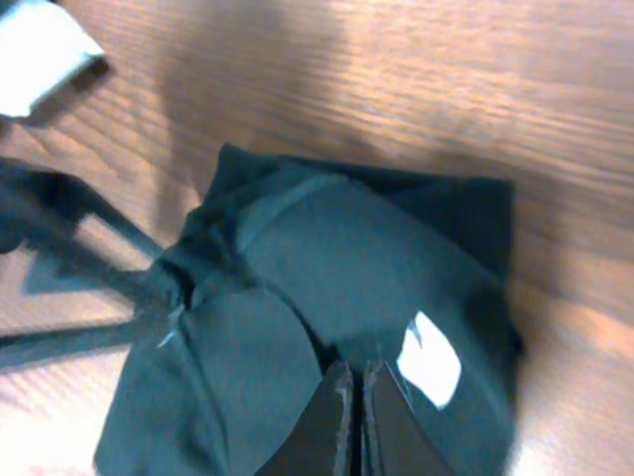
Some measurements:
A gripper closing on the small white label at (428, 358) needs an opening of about 3.3 centimetres.
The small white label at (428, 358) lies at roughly 19.7 centimetres from the camera.
